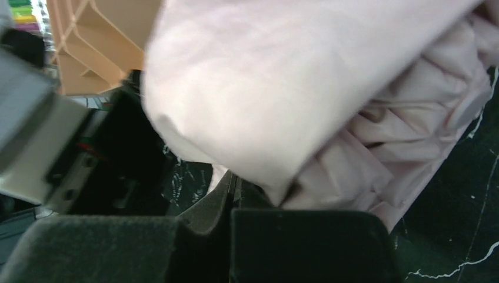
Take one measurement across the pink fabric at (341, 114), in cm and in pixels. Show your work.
Physical size ≈ 14.3 cm
Endpoints: (147, 114), (477, 114)
Size in the image = 477 - 147 = 330 px
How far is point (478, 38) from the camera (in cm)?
9.3
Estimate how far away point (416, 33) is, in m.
0.082
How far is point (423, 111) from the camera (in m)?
0.097
